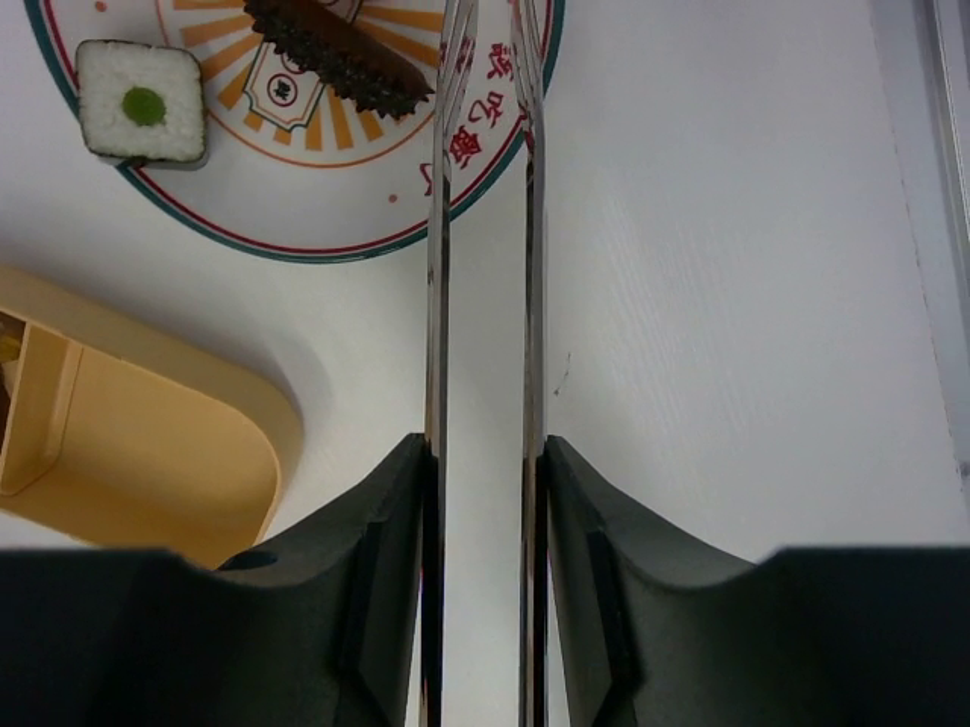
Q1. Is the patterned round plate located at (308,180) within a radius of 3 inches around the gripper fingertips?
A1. no

